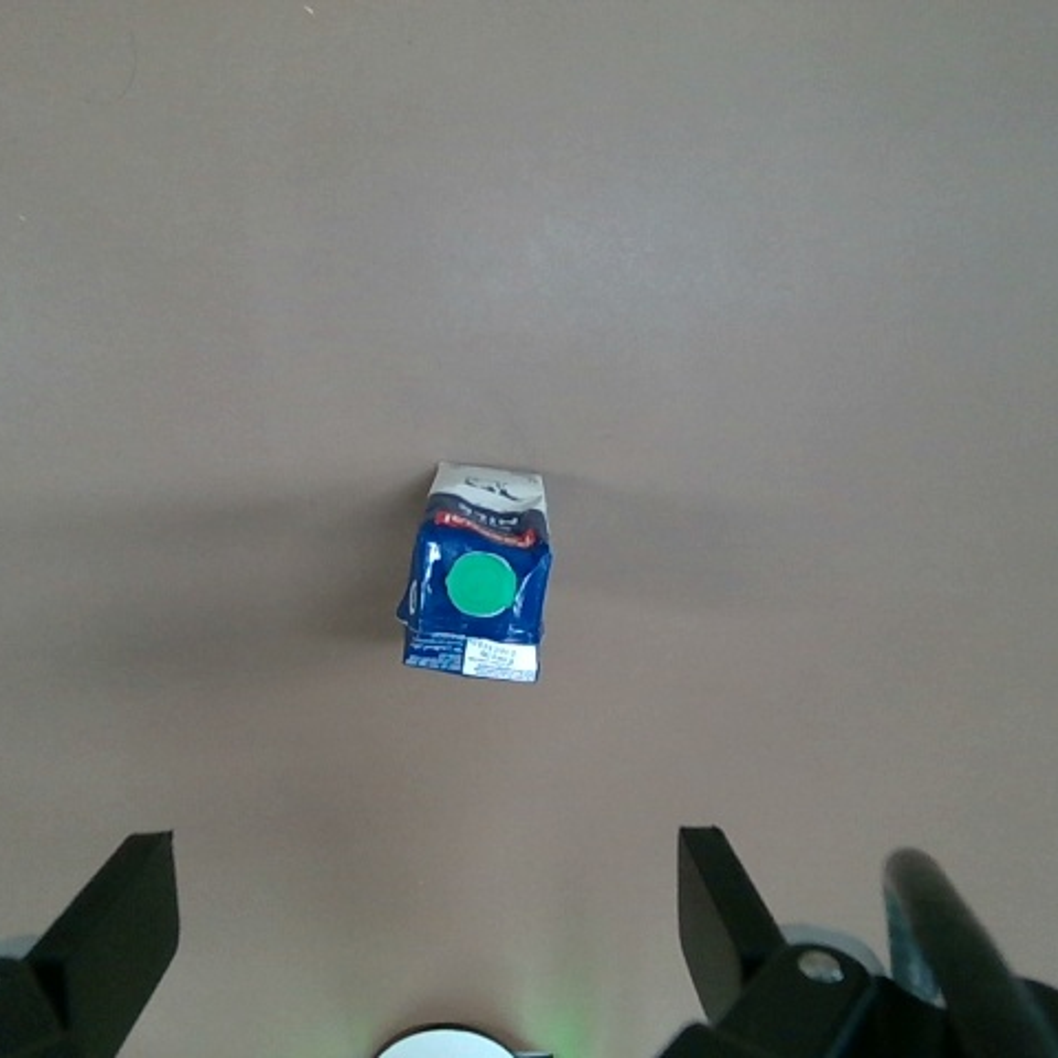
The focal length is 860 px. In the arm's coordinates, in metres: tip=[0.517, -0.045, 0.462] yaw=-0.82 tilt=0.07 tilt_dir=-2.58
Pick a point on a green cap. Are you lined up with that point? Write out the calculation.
Green cap: at (481, 583)
Going straight down, the gripper lands at: (463, 550)
Error right in the image ≈ 0.008 m
Error up in the image ≈ -0.015 m
Image right, in the arm's axes = (cos(yaw), sin(yaw)) = (cos(-0.82), sin(-0.82)) = (0.682, -0.731)
Image up, in the arm's axes = (-sin(yaw), cos(yaw)) = (0.731, 0.682)
Move = error right × image right + error up × image up = 0.008 × (0.682, -0.731) + (-0.015) × (0.731, 0.682) = (-0.006, -0.016) m
Target = tip + move = (0.517, -0.045) + (-0.006, -0.016) = (0.511, -0.061) m
Distance to move = √((-0.006)² + (-0.016)²) = 0.017 m
Lined up (within 0.02 m)? 0.017 < 0.02, so yes
